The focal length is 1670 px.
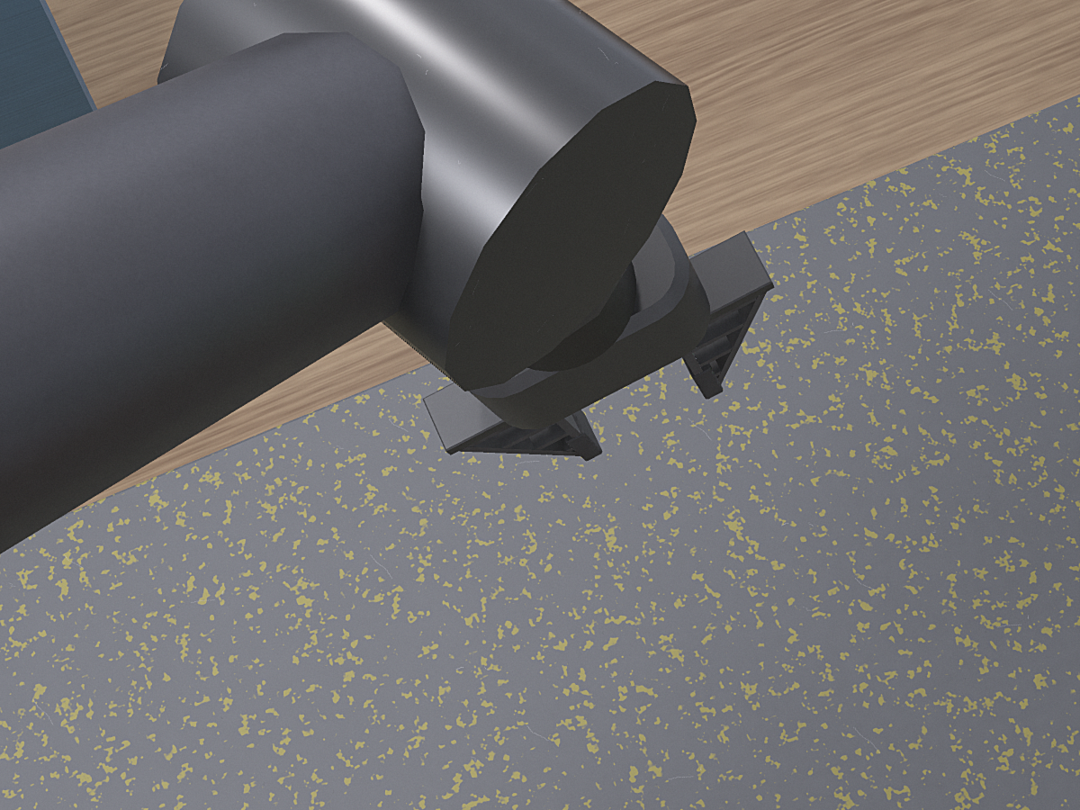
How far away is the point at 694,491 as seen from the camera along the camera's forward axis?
33.79 inches

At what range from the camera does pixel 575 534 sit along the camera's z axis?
0.851 m

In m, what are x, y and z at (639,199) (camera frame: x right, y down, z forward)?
(0.020, -0.042, 0.343)

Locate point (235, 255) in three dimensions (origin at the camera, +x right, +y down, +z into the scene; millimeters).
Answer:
(-49, -24, 270)

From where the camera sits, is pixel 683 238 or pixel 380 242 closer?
pixel 380 242

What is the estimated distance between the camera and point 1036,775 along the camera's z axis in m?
0.793

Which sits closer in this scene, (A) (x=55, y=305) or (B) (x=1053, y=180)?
(A) (x=55, y=305)

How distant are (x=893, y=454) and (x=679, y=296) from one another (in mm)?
448

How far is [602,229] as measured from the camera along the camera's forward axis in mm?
337

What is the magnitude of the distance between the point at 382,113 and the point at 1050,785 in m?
0.608

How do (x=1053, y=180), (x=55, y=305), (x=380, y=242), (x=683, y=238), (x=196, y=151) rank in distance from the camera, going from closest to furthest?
(x=55, y=305)
(x=196, y=151)
(x=380, y=242)
(x=1053, y=180)
(x=683, y=238)

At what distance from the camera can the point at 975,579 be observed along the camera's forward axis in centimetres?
83.4

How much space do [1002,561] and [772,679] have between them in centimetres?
13.2

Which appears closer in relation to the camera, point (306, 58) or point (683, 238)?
point (306, 58)

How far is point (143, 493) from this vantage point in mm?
868

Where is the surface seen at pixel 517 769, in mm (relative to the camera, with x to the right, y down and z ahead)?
(-11, 175, 802)

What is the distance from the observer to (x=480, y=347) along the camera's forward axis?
32.6 centimetres

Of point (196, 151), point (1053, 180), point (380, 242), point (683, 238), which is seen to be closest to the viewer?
point (196, 151)

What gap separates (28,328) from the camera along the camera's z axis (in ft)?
0.795

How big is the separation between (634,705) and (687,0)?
1.490m

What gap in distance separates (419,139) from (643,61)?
0.049m

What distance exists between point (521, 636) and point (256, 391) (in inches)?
21.79

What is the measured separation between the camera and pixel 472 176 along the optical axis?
298 mm
